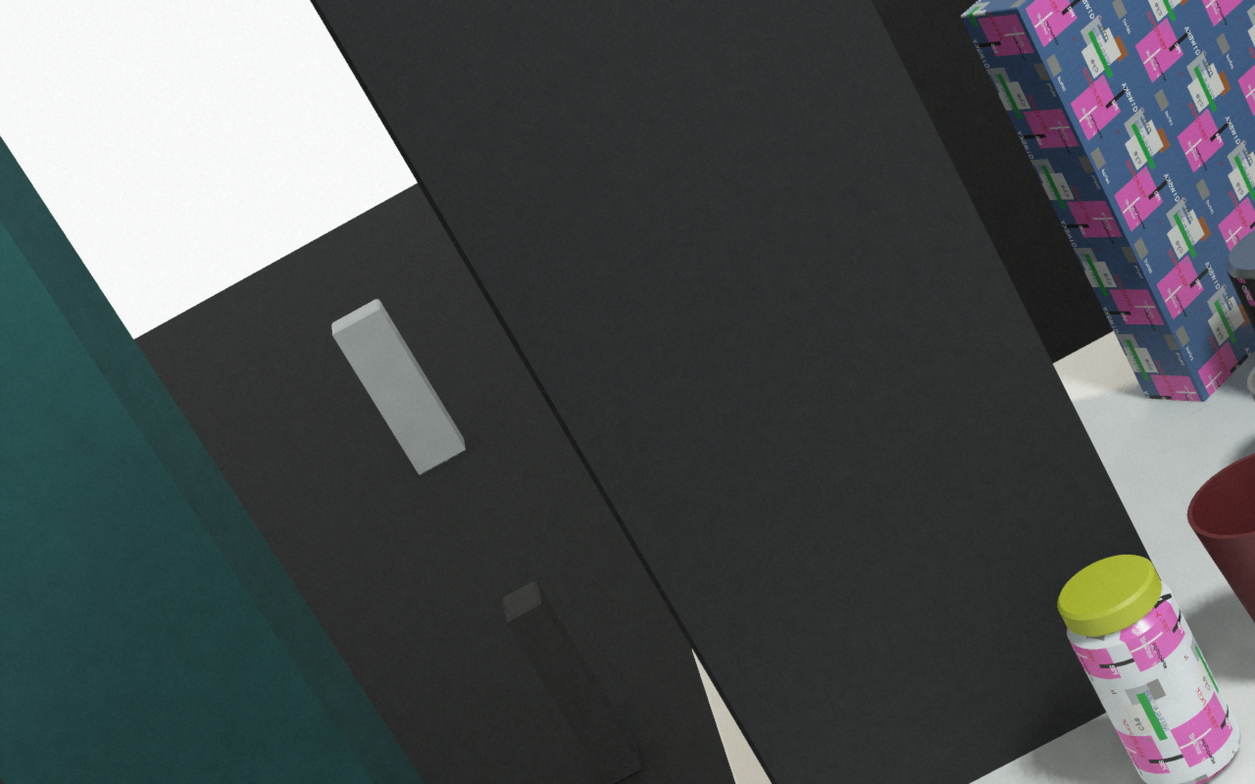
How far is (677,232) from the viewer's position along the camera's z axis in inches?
54.48

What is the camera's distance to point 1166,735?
1.395 metres

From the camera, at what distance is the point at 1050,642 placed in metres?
1.496

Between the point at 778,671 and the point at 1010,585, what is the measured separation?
0.466 feet

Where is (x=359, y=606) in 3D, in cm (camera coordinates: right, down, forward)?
(-42.9, 34.3, 411.5)

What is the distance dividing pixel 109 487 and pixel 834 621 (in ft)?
5.143

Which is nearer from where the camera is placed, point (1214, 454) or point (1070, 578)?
point (1070, 578)

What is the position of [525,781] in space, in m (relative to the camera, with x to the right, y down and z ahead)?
(-0.134, 0.508, 3.356)

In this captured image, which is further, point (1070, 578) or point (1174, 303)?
point (1174, 303)

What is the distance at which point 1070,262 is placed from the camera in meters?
3.208

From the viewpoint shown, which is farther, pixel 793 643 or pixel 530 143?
pixel 793 643

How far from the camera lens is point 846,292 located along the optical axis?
1.407m

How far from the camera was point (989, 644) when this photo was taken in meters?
1.492

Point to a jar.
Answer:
(1148, 671)

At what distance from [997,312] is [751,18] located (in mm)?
219

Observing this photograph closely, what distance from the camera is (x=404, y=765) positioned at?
10.652ft

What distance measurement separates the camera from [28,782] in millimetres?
2992

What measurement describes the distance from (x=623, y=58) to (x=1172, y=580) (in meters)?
0.518
